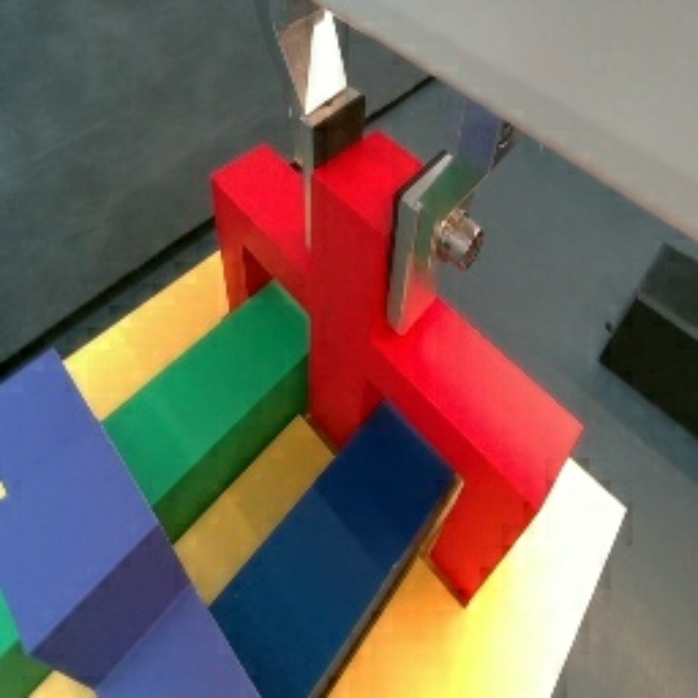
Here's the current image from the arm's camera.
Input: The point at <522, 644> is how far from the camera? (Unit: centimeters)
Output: approx. 16.2 cm
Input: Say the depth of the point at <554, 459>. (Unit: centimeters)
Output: approx. 12.5 cm
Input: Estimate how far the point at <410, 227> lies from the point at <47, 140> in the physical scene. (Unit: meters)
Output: approx. 0.281 m
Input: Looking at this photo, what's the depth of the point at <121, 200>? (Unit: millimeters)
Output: approx. 303 mm
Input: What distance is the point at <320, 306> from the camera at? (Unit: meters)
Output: approx. 0.156 m
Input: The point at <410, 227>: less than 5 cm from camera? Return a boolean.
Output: false
